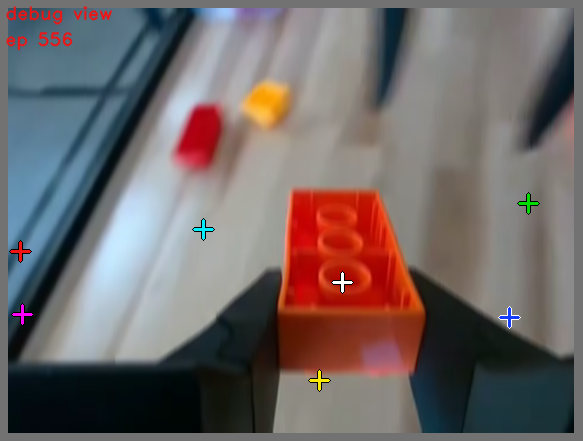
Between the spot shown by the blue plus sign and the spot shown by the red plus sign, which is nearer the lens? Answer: The spot shown by the blue plus sign.
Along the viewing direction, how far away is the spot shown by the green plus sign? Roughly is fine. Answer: 276 millimetres.
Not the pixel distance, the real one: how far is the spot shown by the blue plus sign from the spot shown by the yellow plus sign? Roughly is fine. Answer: 134 millimetres.
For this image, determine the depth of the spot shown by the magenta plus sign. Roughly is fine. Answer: 344 millimetres.
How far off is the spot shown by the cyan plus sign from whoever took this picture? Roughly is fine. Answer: 350 millimetres.
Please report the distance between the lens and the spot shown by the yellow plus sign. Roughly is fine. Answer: 261 millimetres.
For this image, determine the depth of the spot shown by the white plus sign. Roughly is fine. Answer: 98 millimetres.
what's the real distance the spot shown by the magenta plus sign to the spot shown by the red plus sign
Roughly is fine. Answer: 1545 millimetres.
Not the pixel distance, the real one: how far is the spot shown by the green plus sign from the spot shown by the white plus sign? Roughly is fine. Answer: 244 millimetres.
